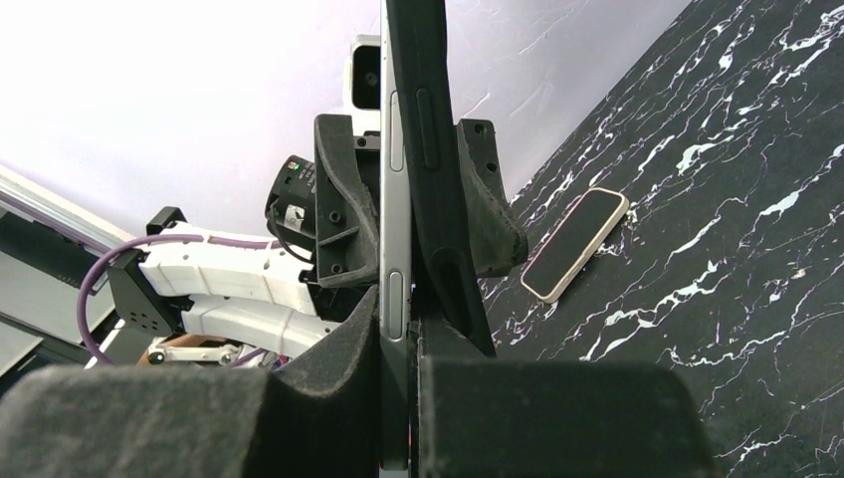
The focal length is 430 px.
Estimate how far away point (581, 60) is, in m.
0.676
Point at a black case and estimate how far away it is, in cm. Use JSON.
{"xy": [438, 149], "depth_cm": 9.8}
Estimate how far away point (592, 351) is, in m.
0.411
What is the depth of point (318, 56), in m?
0.640
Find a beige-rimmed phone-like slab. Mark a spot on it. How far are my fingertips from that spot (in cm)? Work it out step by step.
Where the fingertips would meet: at (399, 294), depth: about 14.9 cm
Beige-rimmed phone-like slab: at (575, 244), depth: about 51.3 cm
Ahead = object depth - fingertip depth = 51.3 - 14.9 = 36.4 cm
Right of the fingertips: about 19.0 cm
Down from the fingertips: about -1.6 cm
Total distance = sqrt(ahead^2 + right^2 + down^2) = sqrt(36.4^2 + 19.0^2 + (-1.6)^2) = 41.1 cm
